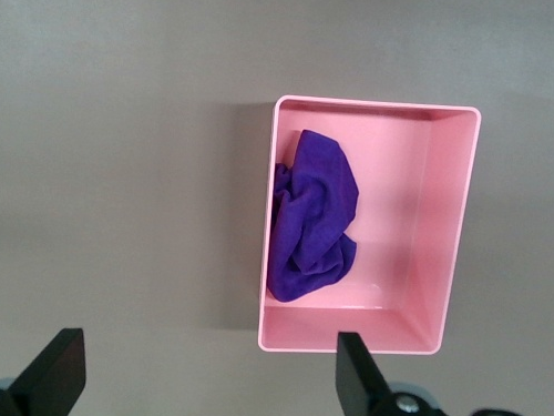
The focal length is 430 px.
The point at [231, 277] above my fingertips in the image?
Yes.
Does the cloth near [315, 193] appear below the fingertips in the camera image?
No.
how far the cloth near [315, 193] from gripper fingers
The cloth near [315, 193] is 41.1cm away.
